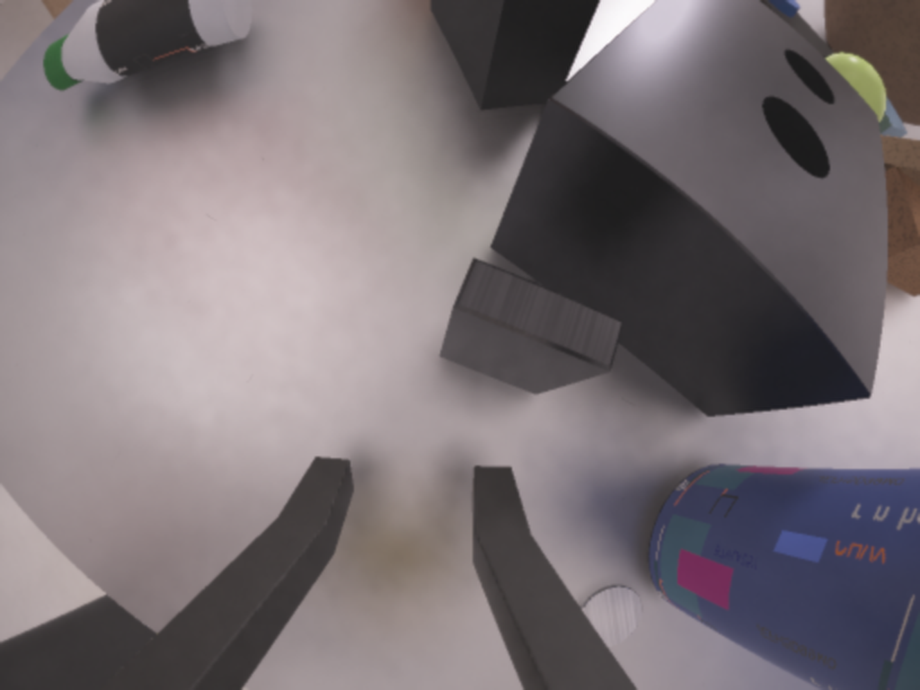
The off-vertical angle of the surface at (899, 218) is 0 deg.
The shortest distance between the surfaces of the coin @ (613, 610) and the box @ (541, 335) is 0.07 m.
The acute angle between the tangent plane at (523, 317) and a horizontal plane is 0 deg.
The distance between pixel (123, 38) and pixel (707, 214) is 0.23 m.
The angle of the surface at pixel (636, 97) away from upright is 90 deg.
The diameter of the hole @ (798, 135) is 0.03 m.
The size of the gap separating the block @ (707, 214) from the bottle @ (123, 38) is 0.15 m.
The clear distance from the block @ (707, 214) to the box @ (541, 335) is 0.02 m.
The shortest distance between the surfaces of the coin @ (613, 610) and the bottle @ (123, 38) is 0.26 m.
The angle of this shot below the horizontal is 77 deg.
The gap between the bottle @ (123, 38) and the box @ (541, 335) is 0.16 m.
